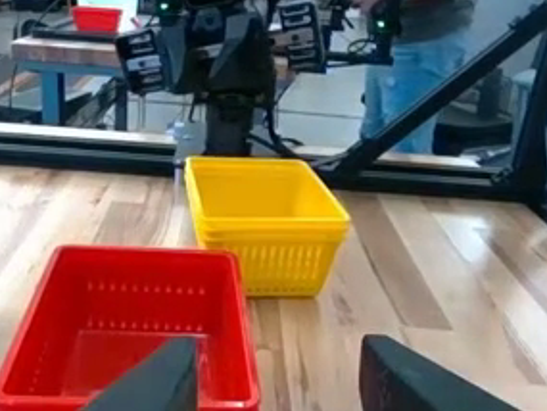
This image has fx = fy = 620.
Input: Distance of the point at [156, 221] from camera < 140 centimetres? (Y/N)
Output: Y.
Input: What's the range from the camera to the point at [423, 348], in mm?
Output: 449 millimetres.
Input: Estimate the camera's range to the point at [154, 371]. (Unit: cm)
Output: 8.6 centimetres.
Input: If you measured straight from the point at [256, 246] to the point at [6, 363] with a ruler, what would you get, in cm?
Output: 23.3 centimetres.
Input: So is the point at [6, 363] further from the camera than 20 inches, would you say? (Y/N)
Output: N.
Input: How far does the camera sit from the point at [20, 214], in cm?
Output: 59.3 centimetres.
